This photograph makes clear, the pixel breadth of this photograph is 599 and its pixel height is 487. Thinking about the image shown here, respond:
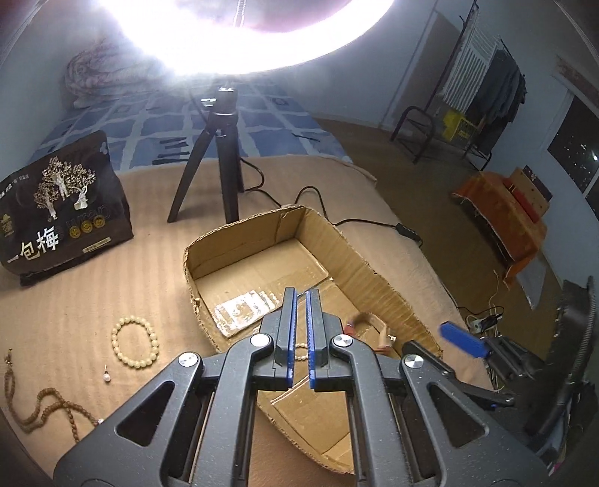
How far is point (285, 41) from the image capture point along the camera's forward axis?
0.486 ft

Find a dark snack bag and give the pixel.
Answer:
[64, 209]

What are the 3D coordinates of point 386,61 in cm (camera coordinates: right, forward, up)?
(67.8, 132.4, 135.9)

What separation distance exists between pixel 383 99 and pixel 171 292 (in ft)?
6.736

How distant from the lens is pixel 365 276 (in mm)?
261

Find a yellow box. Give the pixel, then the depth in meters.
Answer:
[458,125], 1.456 meters

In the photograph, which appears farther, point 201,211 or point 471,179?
point 471,179

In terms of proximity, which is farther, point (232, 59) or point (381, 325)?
point (381, 325)

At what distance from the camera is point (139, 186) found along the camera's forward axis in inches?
12.60

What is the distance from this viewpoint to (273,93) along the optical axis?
33.05 inches

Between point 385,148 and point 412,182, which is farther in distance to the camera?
point 385,148

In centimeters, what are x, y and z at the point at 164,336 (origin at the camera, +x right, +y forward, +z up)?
(-14.5, 19.9, -10.8)

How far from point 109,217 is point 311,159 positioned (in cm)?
41.1

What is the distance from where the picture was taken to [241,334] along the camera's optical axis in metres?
0.220

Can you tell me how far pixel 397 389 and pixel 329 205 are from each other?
36.0 centimetres

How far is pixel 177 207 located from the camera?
0.288 metres

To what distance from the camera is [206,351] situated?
0.205 m

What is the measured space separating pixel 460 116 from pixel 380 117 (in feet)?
2.435

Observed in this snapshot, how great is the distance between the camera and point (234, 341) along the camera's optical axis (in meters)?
0.212
